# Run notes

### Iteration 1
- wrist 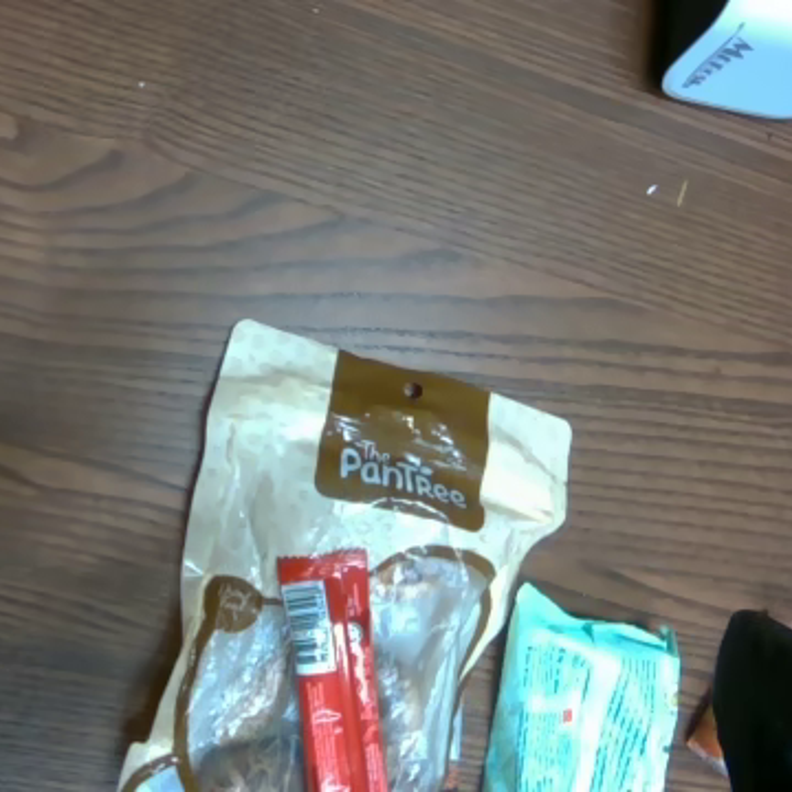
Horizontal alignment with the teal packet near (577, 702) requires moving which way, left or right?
right

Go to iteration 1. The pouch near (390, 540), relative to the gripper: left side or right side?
right


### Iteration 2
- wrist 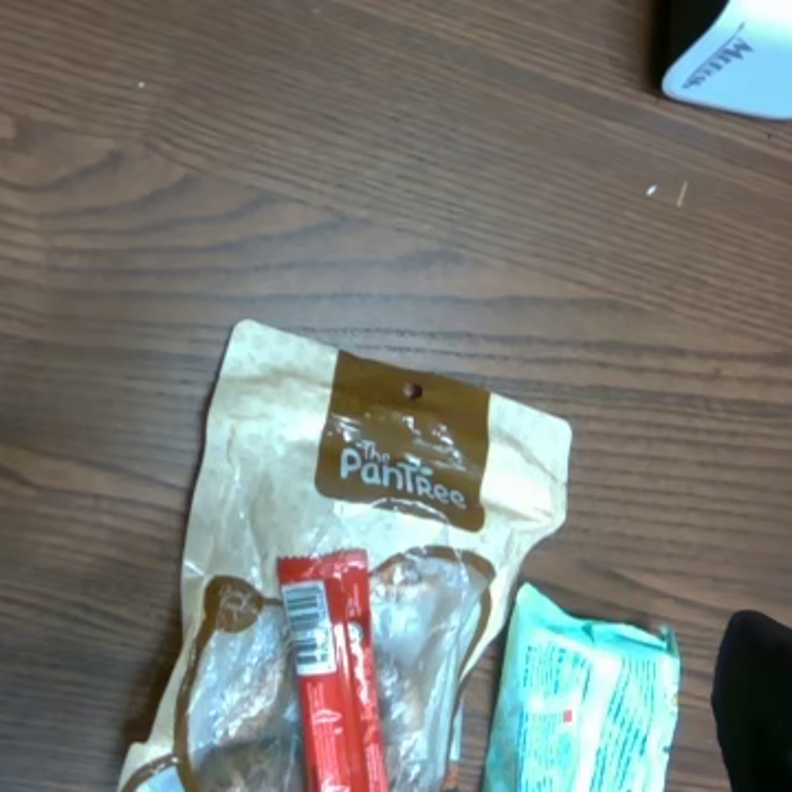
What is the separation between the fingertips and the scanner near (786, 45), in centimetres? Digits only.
32.8


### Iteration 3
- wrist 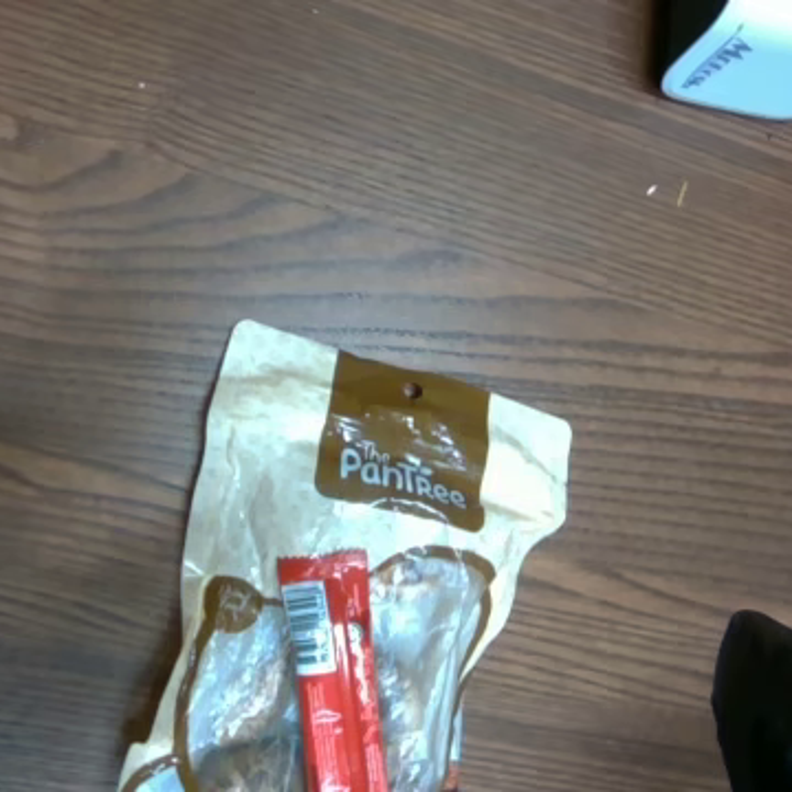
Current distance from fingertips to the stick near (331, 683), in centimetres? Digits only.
17.8

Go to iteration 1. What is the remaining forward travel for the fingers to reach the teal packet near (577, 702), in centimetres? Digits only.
13.4

